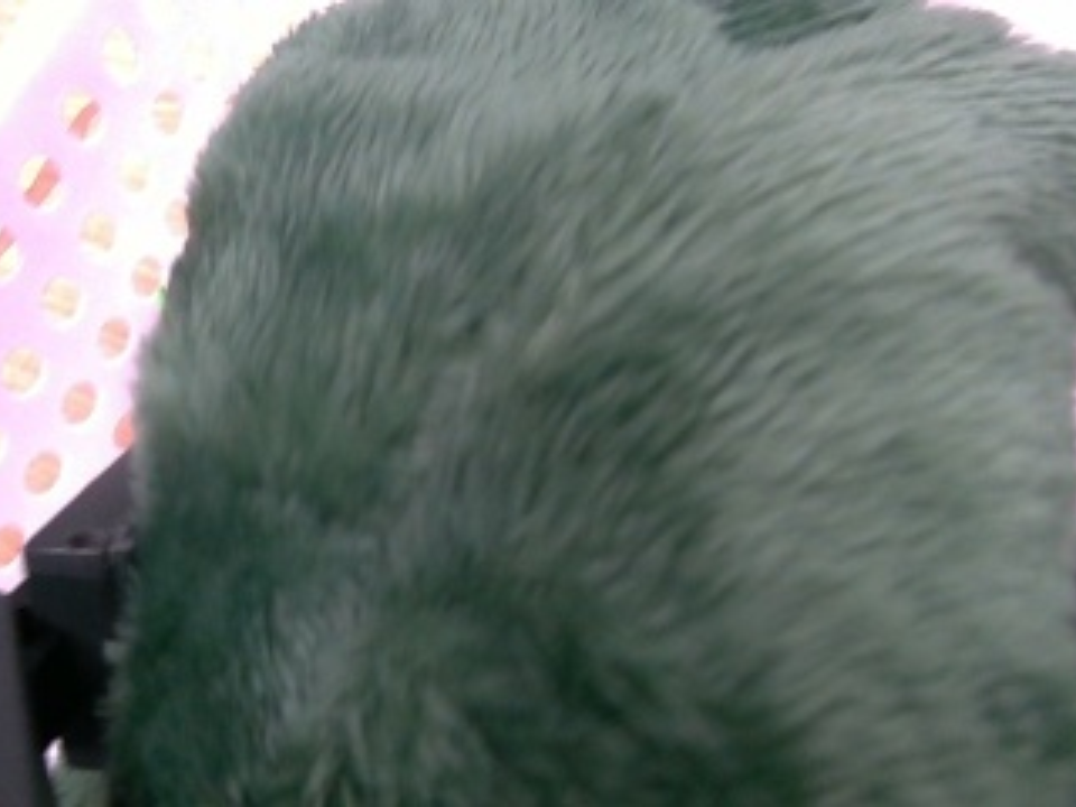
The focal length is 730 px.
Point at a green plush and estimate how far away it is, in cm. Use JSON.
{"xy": [654, 270], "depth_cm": 5.4}
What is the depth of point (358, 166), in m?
0.066
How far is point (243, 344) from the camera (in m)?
0.067
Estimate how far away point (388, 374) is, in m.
0.062
